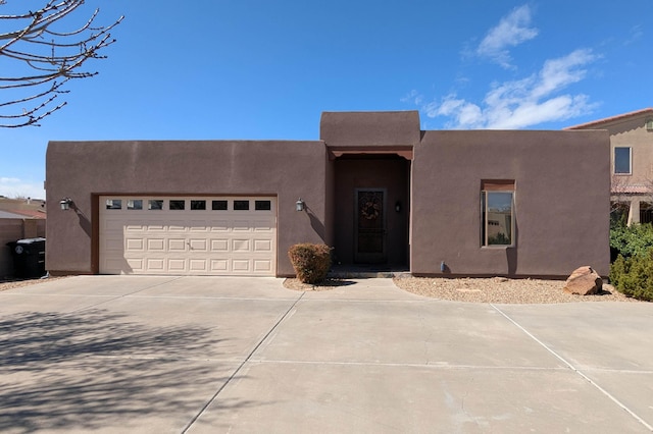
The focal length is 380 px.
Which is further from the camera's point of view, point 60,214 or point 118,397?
point 60,214

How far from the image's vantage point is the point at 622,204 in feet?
58.6

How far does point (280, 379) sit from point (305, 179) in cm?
711

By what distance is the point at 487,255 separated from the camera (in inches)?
408

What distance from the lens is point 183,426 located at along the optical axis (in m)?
3.17

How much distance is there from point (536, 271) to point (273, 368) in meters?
8.60

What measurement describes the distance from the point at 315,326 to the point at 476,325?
262 centimetres

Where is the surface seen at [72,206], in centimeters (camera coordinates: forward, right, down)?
(1105, -733, -31)

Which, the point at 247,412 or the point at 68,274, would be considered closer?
the point at 247,412

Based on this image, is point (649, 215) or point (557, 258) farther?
point (649, 215)

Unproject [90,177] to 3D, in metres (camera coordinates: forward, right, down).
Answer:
(11.05, -6.84, -1.14)

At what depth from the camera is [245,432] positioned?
311 centimetres

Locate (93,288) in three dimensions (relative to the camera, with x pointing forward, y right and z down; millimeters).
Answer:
(9094, -5552, 1713)

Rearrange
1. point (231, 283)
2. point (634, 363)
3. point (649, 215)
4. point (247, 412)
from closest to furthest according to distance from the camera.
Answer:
1. point (247, 412)
2. point (634, 363)
3. point (231, 283)
4. point (649, 215)

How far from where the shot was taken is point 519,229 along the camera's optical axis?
1034cm

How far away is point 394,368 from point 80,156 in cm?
1094

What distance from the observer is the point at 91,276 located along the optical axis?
1087 centimetres

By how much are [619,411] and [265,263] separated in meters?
8.65

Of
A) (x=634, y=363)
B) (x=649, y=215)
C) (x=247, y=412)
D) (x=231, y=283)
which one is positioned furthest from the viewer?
(x=649, y=215)

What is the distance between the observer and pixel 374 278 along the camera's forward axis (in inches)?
410

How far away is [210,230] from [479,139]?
795 cm

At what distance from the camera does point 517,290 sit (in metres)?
8.98

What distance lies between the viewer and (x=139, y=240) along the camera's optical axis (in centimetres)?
1115
